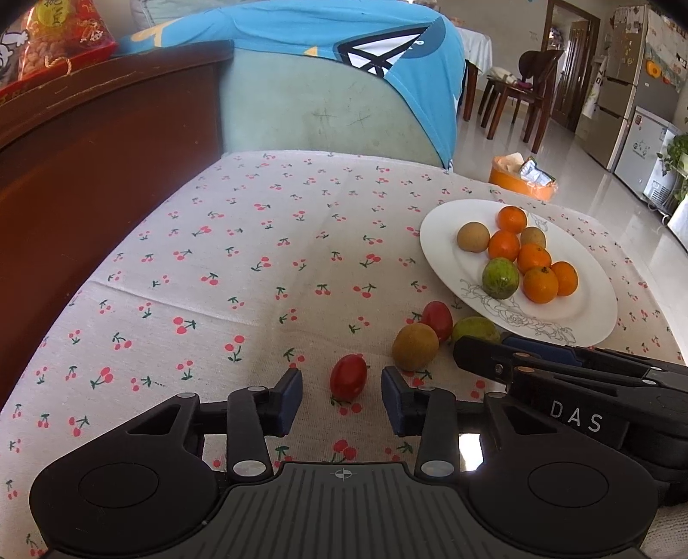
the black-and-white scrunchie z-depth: Not in view
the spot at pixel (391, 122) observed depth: 14.0 inches
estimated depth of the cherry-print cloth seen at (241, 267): 9.3 inches
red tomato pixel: (348, 377)
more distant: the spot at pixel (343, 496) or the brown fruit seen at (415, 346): The brown fruit seen at (415, 346)
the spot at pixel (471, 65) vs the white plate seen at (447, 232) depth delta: 59.2 inches
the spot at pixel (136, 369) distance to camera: 6.5 inches
